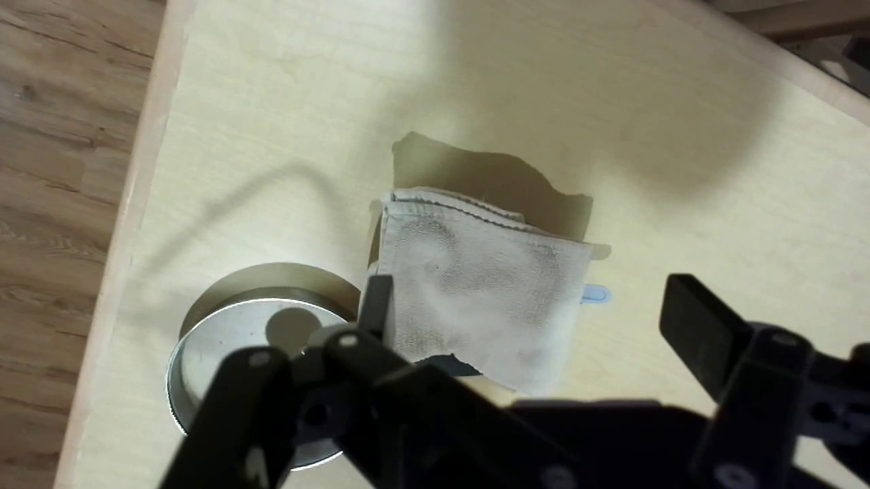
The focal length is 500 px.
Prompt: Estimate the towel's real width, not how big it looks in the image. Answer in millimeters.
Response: 197 millimetres

